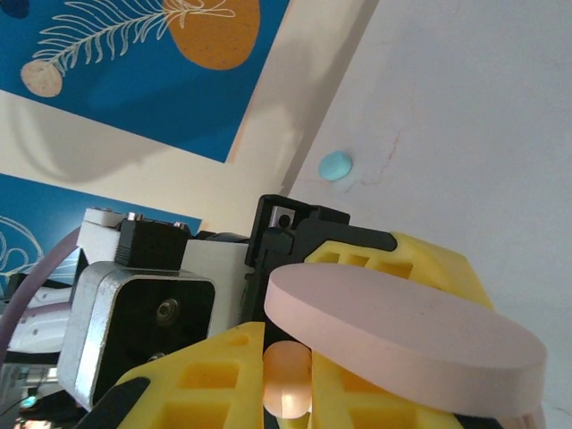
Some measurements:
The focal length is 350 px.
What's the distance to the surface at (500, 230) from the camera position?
Roughly 35.6 centimetres.
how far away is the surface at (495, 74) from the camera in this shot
Roughly 39.8 centimetres.
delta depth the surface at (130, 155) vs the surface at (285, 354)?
Roughly 51.1 centimetres.
